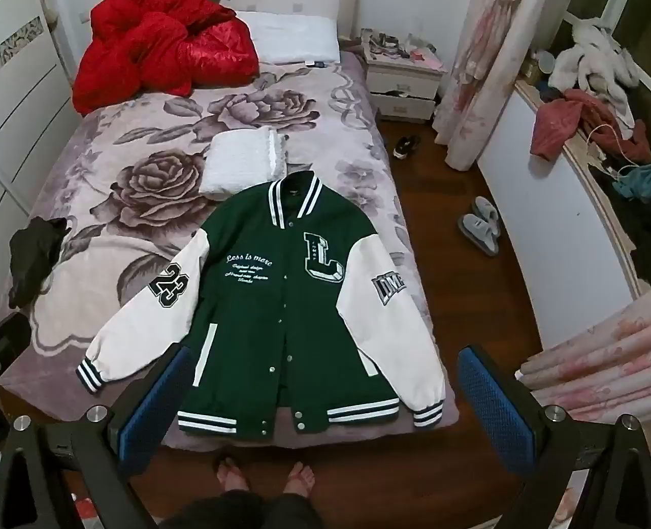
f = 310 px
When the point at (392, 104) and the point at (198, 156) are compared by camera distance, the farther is the point at (392, 104).
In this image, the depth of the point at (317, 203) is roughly 0.83 m.
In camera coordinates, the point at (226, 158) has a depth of 0.84 m.
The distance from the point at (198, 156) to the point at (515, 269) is 1.48 m.
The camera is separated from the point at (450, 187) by 1.56 m.
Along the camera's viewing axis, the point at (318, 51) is 1.30 m out.
